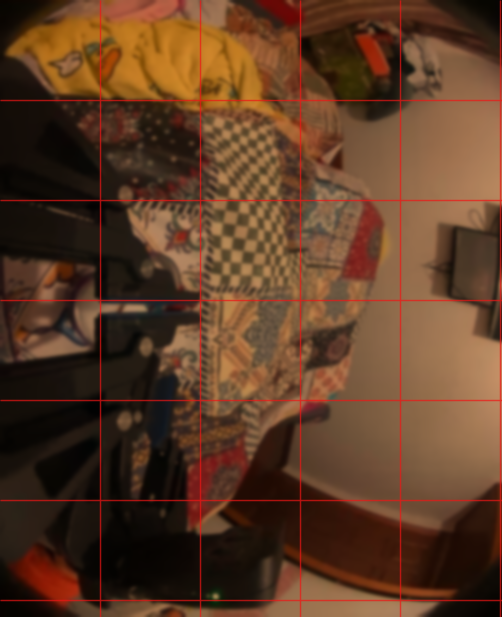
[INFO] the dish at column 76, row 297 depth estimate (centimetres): 13
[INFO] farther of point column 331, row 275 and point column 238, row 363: point column 331, row 275
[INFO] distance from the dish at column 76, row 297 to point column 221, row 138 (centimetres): 25
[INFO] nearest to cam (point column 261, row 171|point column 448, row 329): point column 261, row 171
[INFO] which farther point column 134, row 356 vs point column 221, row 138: point column 221, row 138
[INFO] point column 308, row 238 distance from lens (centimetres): 53
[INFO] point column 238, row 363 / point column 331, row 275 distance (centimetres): 42
